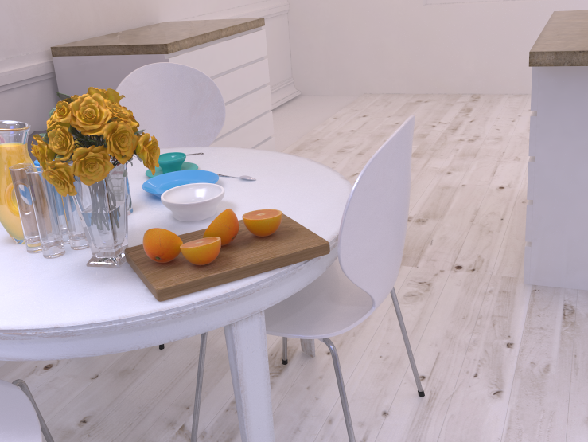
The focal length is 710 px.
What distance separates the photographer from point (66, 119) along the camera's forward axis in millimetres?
1233

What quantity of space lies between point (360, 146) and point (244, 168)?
2.57 m

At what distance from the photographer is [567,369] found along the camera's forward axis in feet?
6.70

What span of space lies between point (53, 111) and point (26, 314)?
1.26 feet

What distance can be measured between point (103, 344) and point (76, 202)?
29cm

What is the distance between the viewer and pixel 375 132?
15.5 ft

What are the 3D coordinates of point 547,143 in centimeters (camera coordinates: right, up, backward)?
(84, 26, -234)

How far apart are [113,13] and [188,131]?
5.09 ft

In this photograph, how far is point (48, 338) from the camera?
120cm

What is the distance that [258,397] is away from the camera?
4.56 ft

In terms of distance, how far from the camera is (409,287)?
258 centimetres

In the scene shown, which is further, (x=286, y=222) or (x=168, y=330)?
(x=286, y=222)

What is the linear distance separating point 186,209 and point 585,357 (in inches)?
50.6

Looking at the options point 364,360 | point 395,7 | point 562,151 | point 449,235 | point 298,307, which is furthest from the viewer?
point 395,7

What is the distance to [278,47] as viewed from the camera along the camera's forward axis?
5.86 metres

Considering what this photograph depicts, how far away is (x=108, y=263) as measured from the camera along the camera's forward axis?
138 centimetres

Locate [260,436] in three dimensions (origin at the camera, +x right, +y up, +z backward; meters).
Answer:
(-0.07, -0.43, -1.42)

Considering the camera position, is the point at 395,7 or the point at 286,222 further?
the point at 395,7

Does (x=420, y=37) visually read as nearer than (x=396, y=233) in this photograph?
No

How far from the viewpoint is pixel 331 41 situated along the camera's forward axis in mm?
5910

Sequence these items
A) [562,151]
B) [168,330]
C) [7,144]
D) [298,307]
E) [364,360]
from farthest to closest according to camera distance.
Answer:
[562,151] > [364,360] > [298,307] > [7,144] > [168,330]

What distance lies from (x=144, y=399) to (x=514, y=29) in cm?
437

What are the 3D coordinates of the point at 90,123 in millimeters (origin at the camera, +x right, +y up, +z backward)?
(-363, 174, -1248)
